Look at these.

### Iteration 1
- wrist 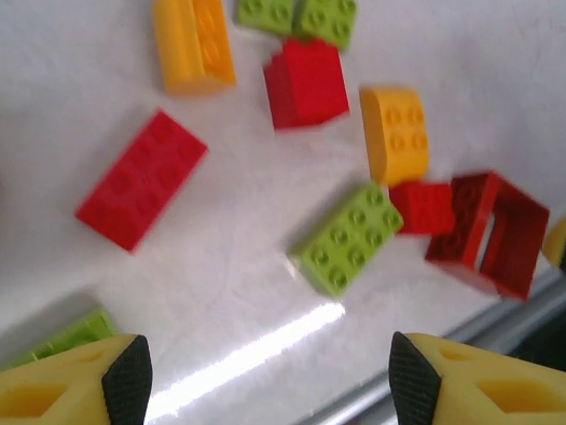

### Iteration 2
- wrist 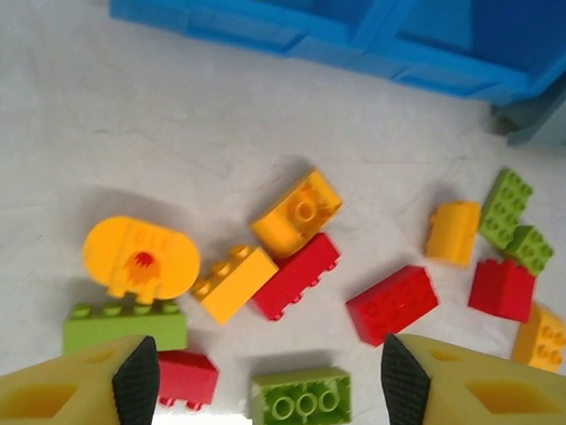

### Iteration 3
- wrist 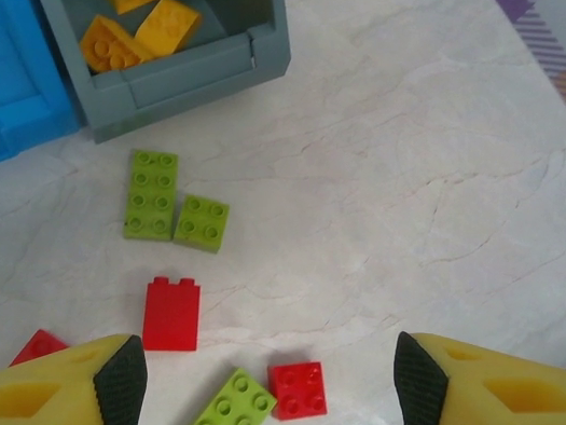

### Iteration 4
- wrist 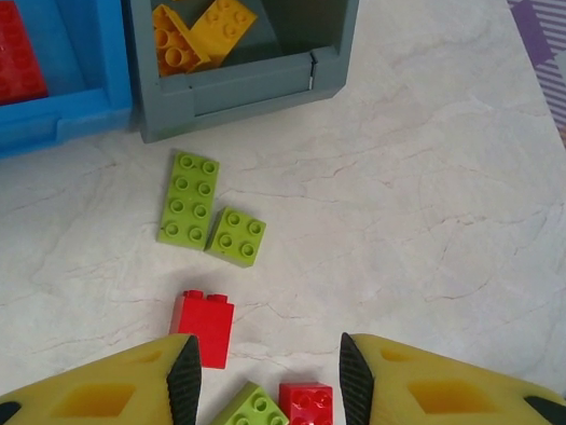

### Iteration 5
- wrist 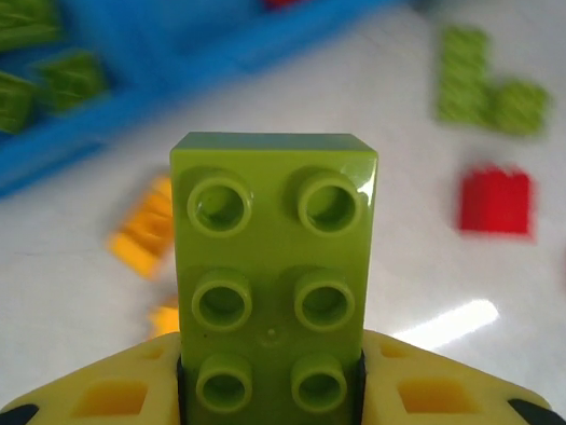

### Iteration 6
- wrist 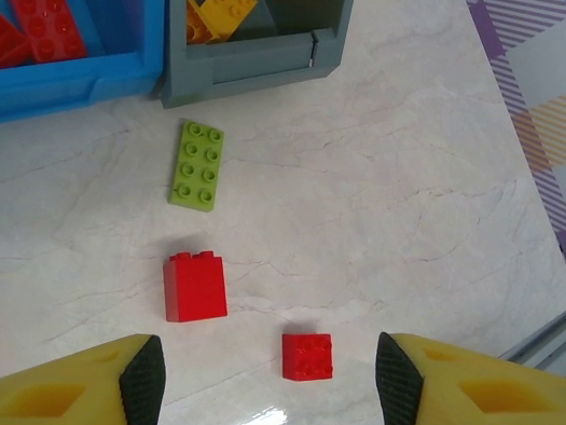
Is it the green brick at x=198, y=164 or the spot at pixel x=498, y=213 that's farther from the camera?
The spot at pixel x=498, y=213 is more distant.
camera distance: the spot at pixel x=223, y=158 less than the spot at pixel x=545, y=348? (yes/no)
yes
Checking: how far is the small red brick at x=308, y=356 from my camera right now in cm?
Roughly 30.9 cm from the viewpoint.
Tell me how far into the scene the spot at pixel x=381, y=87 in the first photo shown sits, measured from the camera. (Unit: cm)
Roughly 25.8 cm.
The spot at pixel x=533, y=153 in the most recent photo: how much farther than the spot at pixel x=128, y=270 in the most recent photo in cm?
33.2 cm.
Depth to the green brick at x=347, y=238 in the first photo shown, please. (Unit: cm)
The camera is 23.3 cm from the green brick at x=347, y=238 in the first photo shown.
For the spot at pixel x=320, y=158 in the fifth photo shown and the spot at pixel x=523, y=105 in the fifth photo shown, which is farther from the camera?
The spot at pixel x=523, y=105 in the fifth photo shown, I'd say.
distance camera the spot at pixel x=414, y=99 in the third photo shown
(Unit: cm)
Looks like 39.7 cm.
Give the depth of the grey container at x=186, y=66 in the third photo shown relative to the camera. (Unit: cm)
Close to 27.2 cm.
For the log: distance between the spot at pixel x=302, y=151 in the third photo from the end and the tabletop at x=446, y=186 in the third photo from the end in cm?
That's roughly 14.9 cm.
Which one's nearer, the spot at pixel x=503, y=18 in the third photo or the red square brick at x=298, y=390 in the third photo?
The red square brick at x=298, y=390 in the third photo, I think.
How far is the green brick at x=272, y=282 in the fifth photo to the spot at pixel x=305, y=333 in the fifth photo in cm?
Estimated: 1.1 cm.
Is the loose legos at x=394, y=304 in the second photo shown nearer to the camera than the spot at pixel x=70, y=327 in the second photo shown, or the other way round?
Looks like the spot at pixel x=70, y=327 in the second photo shown.
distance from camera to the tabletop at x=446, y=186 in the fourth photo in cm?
39.9 cm or so.
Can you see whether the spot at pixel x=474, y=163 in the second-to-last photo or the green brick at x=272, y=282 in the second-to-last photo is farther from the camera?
Looks like the spot at pixel x=474, y=163 in the second-to-last photo.
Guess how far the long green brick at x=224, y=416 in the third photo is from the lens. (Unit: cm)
Its depth is about 24.7 cm.
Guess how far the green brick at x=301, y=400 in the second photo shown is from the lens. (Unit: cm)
Maybe 28.1 cm.
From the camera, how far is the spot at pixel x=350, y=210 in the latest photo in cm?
It's about 38.1 cm away.
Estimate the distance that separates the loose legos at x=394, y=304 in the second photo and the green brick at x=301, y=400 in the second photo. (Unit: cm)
Looks like 9.2 cm.
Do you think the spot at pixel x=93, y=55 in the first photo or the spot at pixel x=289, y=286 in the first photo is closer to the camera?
The spot at pixel x=93, y=55 in the first photo is closer to the camera.
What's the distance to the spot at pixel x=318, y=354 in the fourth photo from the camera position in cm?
31.3 cm.
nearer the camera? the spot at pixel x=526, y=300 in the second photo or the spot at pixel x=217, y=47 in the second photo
Pretty sure it's the spot at pixel x=217, y=47 in the second photo.
